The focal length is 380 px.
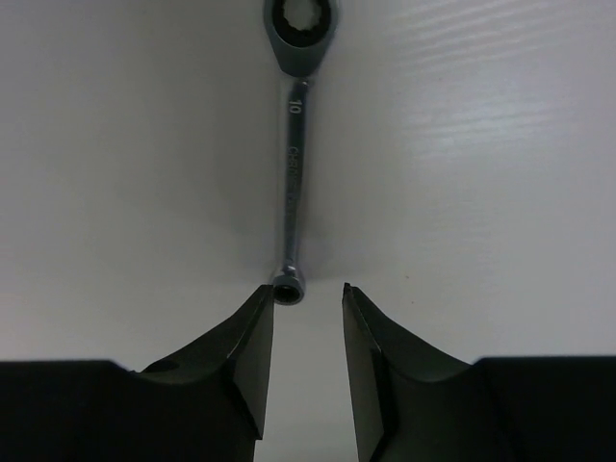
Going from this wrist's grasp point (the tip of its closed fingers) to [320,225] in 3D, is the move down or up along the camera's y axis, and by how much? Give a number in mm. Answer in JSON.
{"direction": "up", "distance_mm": 26}

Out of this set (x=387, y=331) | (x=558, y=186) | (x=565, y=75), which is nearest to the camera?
(x=387, y=331)

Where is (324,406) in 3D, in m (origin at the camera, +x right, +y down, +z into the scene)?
(0.007, 0.126, 0.278)

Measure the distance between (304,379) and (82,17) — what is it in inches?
8.70

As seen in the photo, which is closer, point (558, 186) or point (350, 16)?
point (350, 16)

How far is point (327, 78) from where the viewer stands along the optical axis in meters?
0.12

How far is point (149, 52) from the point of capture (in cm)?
11.5

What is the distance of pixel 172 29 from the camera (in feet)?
0.36

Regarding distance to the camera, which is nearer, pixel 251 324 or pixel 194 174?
pixel 251 324

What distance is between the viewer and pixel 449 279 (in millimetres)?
180

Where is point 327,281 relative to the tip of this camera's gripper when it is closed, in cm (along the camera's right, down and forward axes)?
(0.9, 0.1, 3.5)

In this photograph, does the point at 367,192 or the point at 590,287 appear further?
the point at 590,287

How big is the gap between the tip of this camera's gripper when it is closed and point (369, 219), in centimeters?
3.9

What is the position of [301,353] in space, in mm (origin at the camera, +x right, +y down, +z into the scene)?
(-8, 71, 228)

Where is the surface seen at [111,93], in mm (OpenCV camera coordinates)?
(-67, -47, 124)

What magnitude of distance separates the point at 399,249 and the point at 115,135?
12.1 cm

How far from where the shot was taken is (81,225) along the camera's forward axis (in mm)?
164

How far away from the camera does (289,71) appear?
11.3 centimetres

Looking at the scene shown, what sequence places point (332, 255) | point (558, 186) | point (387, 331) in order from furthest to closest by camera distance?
point (332, 255) > point (558, 186) > point (387, 331)

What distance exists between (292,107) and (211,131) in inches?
1.20

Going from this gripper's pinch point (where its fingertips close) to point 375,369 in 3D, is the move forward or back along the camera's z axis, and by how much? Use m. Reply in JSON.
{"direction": "back", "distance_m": 0.069}

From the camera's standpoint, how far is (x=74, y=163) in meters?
0.14

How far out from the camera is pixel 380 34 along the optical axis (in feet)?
0.36

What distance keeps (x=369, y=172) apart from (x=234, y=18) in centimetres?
6.7

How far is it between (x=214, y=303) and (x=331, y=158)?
0.346ft

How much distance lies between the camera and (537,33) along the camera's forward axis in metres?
0.11

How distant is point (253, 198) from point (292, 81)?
5.0 centimetres
